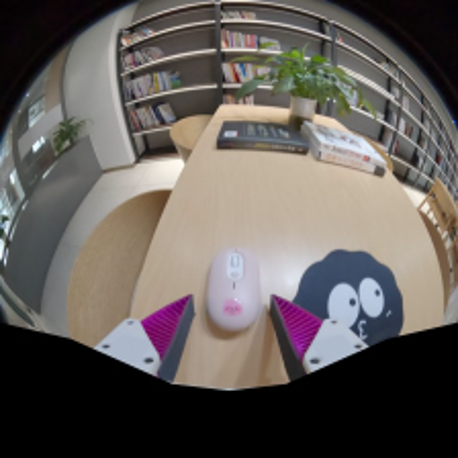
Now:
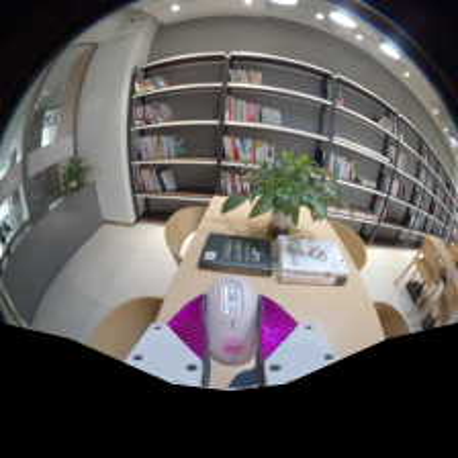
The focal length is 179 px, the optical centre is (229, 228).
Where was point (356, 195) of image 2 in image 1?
[365, 123]
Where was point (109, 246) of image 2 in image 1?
[110, 191]
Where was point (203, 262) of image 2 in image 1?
[223, 140]
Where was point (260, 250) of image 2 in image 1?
[288, 130]
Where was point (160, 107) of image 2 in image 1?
[150, 49]
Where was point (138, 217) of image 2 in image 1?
[137, 157]
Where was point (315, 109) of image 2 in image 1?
[315, 44]
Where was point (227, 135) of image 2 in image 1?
[226, 62]
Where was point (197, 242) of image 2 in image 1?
[210, 132]
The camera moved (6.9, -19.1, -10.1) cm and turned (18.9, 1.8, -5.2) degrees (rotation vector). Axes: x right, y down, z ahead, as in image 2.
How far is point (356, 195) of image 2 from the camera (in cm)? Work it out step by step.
Same point in image 1: (365, 123)
Lens distortion: too large to triangulate
Depth by eye: about 202.7 cm
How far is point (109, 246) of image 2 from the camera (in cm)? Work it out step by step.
Same point in image 1: (110, 191)
Lens distortion: too large to triangulate
Depth by eye: about 178.2 cm
